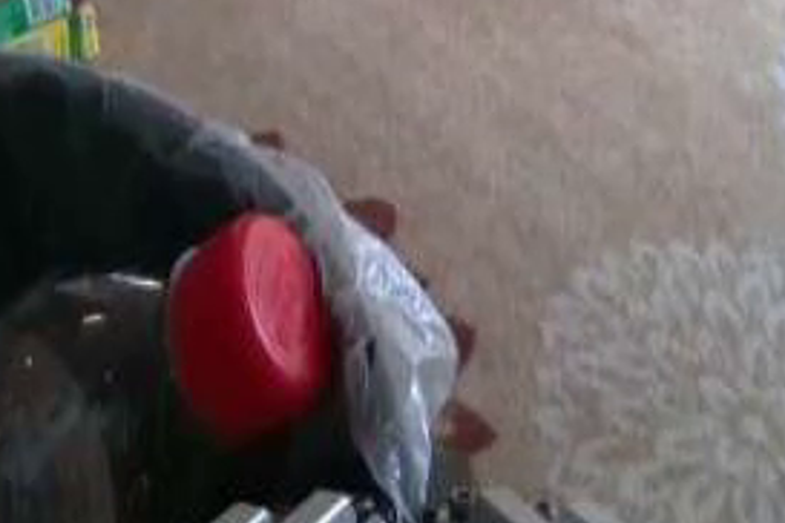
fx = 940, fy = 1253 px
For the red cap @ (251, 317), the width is 29 millimeters.
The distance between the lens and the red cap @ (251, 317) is 165 millimeters.
